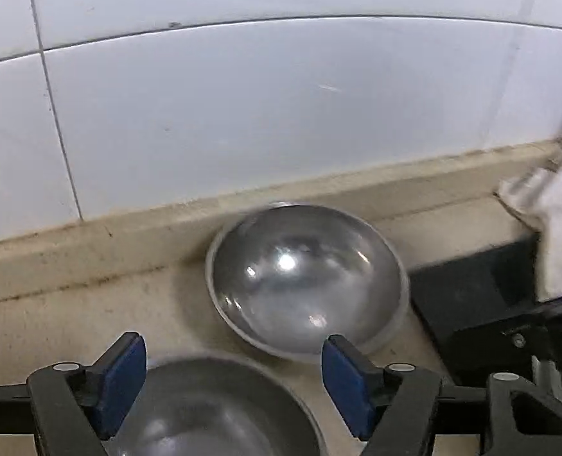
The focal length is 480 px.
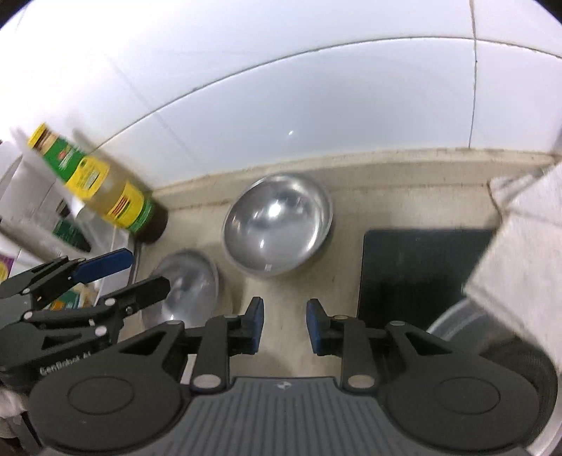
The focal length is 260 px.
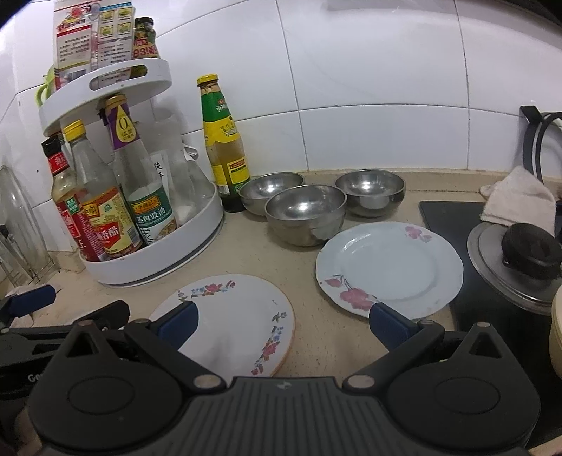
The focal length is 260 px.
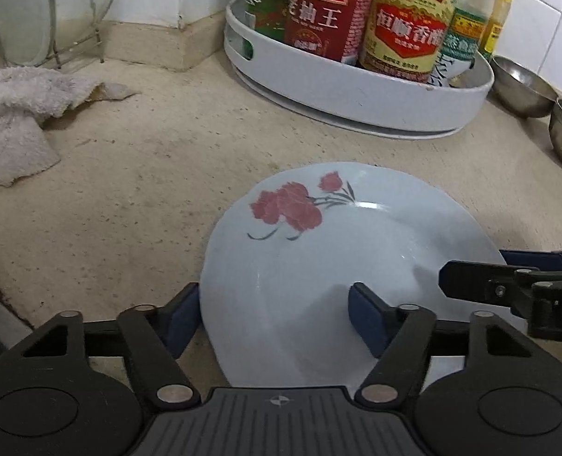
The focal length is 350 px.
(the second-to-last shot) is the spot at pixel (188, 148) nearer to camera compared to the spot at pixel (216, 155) no
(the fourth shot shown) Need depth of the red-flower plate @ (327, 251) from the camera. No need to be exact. 19 centimeters
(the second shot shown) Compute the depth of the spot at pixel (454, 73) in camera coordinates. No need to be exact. 15 centimeters
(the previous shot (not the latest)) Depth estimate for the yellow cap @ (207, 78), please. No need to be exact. 37 centimeters
